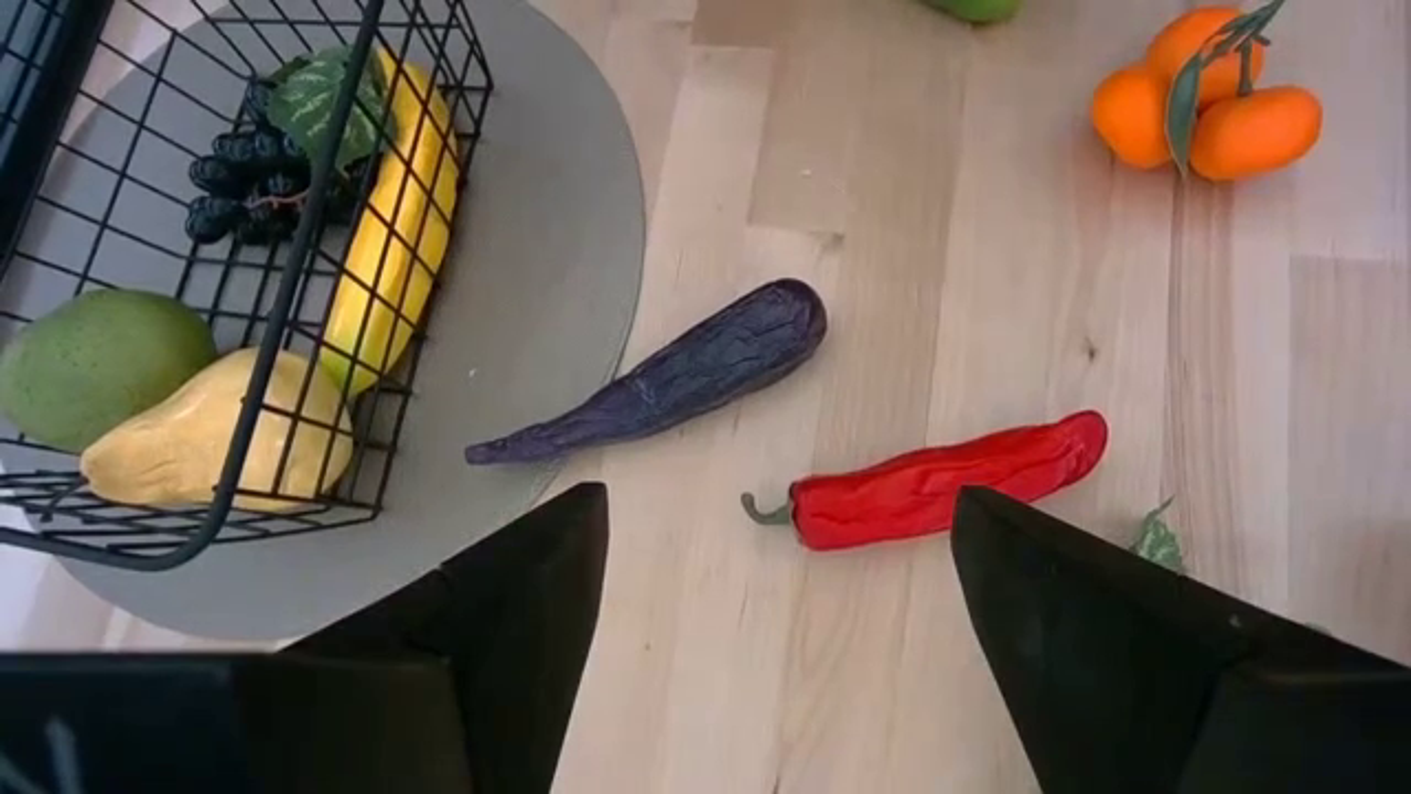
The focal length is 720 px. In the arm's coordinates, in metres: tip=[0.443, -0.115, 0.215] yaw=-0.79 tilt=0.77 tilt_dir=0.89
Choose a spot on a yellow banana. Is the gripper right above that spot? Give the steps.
Yellow banana: at (404, 221)
Where the gripper would land: (792, 647)
Error right in the picture ≈ -0.174 m
Error up in the picture ≈ 0.189 m
Picture right, in the arm's axes = (cos(yaw), sin(yaw)) = (cos(-0.79), sin(-0.79)) = (0.704, -0.710)
Picture up, in the arm's axes = (-sin(yaw), cos(yaw)) = (0.710, 0.704)
Move = error right × picture right + error up × picture up = -0.174 × (0.704, -0.710) + 0.189 × (0.710, 0.704) = (0.012, 0.257) m
New position = tip + move = (0.443, -0.115) + (0.012, 0.257) = (0.455, 0.142) m
Length of the move = √(0.012² + 0.257²) = 0.257 m
Lined up (within 0.02 m)? 0.257 ≥ 0.02, so no
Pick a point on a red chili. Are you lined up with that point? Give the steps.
Red chili: at (938, 479)
Where the gripper would land: (792, 647)
Error right in the picture ≈ 0.059 m
Error up in the picture ≈ 0.058 m
Picture right, in the arm's axes = (cos(yaw), sin(yaw)) = (cos(-0.79), sin(-0.79)) = (0.704, -0.710)
Picture up, in the arm's axes = (-sin(yaw), cos(yaw)) = (0.710, 0.704)
Move = error right × picture right + error up × picture up = 0.059 × (0.704, -0.710) + 0.058 × (0.710, 0.704) = (0.083, -0.001) m
New position = tip + move = (0.443, -0.115) + (0.083, -0.001) = (0.526, -0.116) m
Length of the move = √(0.083² + (-0.001)²) = 0.083 m
Lined up (within 0.02 m)? 0.083 ≥ 0.02, so no
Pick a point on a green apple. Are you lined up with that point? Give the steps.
Green apple: at (100, 362)
Where the gripper would land: (792, 647)
Error right in the picture ≈ -0.289 m
Error up in the picture ≈ 0.112 m
Picture right, in the arm's axes = (cos(yaw), sin(yaw)) = (cos(-0.79), sin(-0.79)) = (0.704, -0.710)
Picture up, in the arm's axes = (-sin(yaw), cos(yaw)) = (0.710, 0.704)
Move = error right × picture right + error up × picture up = -0.289 × (0.704, -0.710) + 0.112 × (0.710, 0.704) = (-0.124, 0.284) m
New position = tip + move = (0.443, -0.115) + (-0.124, 0.284) = (0.319, 0.169) m
Length of the move = √((-0.124)² + 0.284²) = 0.310 m
Lined up (within 0.02 m)? 0.310 ≥ 0.02, so no
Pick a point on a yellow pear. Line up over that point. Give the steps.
Yellow pear: at (210, 431)
Where the gripper would land: (792, 647)
Error right in the picture ≈ -0.217 m
Error up in the picture ≈ 0.073 m
Picture right, in the arm's axes = (cos(yaw), sin(yaw)) = (cos(-0.79), sin(-0.79)) = (0.704, -0.710)
Picture up, in the arm's axes = (-sin(yaw), cos(yaw)) = (0.710, 0.704)
Move = error right × picture right + error up × picture up = -0.217 × (0.704, -0.710) + 0.073 × (0.710, 0.704) = (-0.101, 0.205) m
New position = tip + move = (0.443, -0.115) + (-0.101, 0.205) = (0.342, 0.090) m
Length of the move = √((-0.101)² + 0.205²) = 0.229 m
Lined up before the move (within 0.02 m)? 0.229 ≥ 0.02, so no
